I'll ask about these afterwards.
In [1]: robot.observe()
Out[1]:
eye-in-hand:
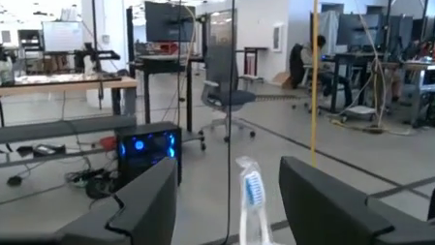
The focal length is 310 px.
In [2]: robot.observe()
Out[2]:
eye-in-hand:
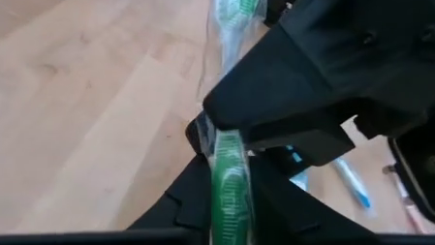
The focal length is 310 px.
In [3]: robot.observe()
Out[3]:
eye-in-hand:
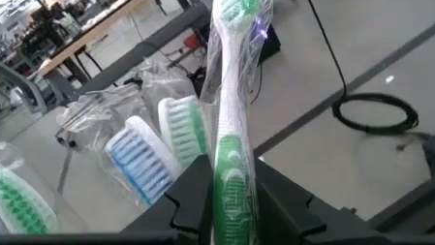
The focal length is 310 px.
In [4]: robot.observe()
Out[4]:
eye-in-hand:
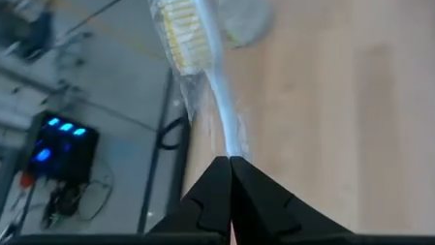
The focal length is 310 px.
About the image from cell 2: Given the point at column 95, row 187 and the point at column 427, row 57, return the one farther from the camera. the point at column 95, row 187
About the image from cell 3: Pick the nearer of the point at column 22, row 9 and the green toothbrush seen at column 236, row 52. the green toothbrush seen at column 236, row 52
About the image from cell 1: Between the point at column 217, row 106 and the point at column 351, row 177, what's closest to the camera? the point at column 351, row 177
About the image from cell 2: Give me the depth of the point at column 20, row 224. 0.6 feet
